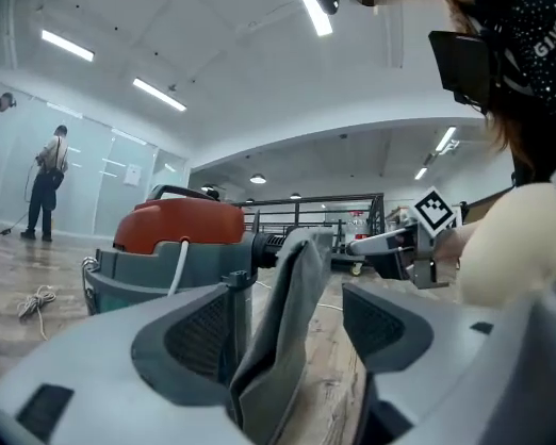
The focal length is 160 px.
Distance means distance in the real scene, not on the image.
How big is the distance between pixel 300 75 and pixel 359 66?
4.158ft

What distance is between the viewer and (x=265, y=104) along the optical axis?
314.6 cm

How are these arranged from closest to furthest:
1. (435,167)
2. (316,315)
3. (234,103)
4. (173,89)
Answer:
(316,315), (173,89), (234,103), (435,167)

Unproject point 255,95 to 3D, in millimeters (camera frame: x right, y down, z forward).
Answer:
(-632, -3199, 3342)

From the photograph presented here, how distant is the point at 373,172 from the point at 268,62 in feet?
20.437

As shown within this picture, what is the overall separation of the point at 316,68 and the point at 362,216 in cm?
323.4

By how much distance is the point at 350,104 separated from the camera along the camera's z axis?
2.196 metres

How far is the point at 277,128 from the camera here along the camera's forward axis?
2921mm

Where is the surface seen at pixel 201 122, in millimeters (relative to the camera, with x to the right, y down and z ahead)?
(-2470, -3092, 4304)

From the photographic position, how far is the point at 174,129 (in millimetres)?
3689

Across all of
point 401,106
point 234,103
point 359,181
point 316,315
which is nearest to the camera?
point 316,315

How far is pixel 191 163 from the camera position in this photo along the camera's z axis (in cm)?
436.3

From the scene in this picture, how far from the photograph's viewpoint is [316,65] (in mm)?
2349

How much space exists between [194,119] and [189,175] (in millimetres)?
1769

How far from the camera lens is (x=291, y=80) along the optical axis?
283.0 cm

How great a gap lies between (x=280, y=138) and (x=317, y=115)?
2.743 ft

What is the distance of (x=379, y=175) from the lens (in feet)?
21.185

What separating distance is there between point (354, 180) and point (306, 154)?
114.81 inches

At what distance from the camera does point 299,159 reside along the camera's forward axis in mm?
6048

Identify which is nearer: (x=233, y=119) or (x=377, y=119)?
(x=377, y=119)

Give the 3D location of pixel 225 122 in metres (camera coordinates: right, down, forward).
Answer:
(-1.483, -2.683, 3.817)

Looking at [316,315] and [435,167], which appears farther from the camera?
[435,167]

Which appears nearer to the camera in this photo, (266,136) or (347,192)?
(266,136)
